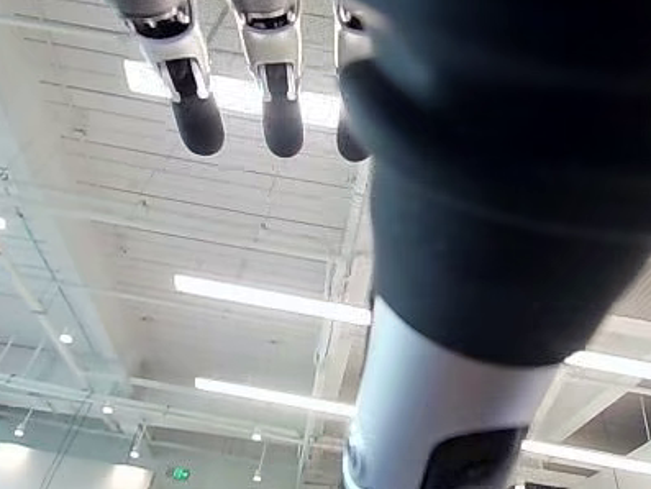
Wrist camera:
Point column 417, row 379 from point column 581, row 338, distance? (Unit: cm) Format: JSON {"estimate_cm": 2.2}
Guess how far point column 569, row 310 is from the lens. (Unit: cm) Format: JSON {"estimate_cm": 5.9}
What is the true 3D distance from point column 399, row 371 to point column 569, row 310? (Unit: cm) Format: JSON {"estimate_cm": 2.4}
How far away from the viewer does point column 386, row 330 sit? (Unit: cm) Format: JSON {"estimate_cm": 6.9}
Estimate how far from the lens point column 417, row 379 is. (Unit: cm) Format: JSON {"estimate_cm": 6.8}
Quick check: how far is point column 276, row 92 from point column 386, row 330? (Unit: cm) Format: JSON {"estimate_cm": 10.7}
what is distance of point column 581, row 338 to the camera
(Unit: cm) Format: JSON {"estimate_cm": 6.4}
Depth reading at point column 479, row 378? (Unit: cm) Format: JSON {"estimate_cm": 6.5}
